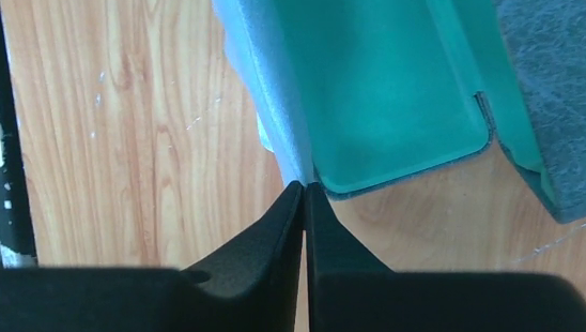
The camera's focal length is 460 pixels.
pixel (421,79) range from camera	159 millimetres.
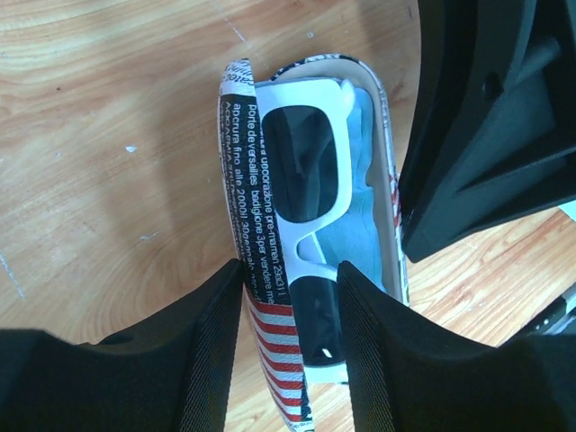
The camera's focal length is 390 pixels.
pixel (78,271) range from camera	169 millimetres.
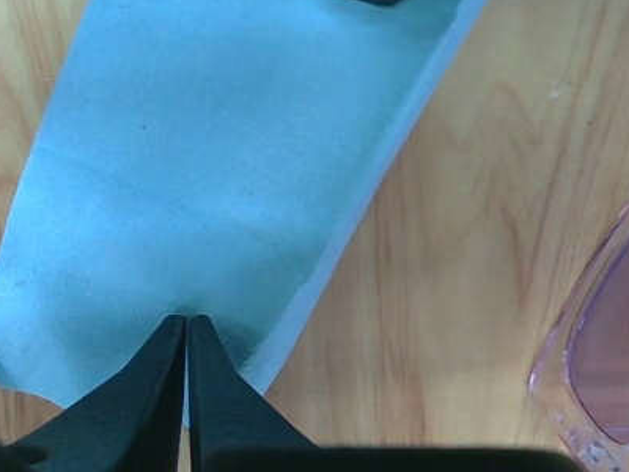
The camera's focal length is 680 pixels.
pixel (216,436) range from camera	80 millimetres.
